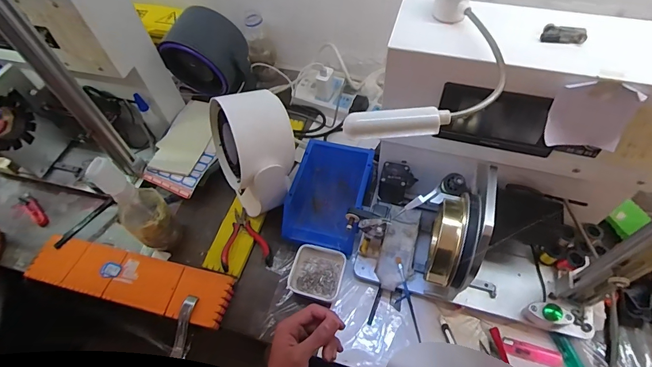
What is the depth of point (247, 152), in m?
0.574
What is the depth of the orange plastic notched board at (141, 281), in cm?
63.5
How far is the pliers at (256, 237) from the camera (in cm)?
65.7
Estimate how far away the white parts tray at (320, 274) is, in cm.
60.1
